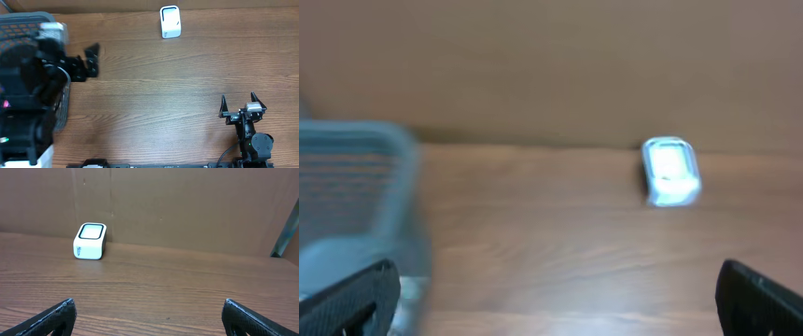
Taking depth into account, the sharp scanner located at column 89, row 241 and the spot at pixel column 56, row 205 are 26cm apart.
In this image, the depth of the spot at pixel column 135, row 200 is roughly 57cm.
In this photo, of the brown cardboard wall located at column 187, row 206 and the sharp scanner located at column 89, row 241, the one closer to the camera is the sharp scanner.
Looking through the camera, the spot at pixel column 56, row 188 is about 57cm away.
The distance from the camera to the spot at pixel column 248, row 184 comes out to 53cm.
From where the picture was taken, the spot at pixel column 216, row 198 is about 55cm away.
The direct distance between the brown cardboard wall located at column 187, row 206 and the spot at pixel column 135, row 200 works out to 20cm.
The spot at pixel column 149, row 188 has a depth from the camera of 55cm.
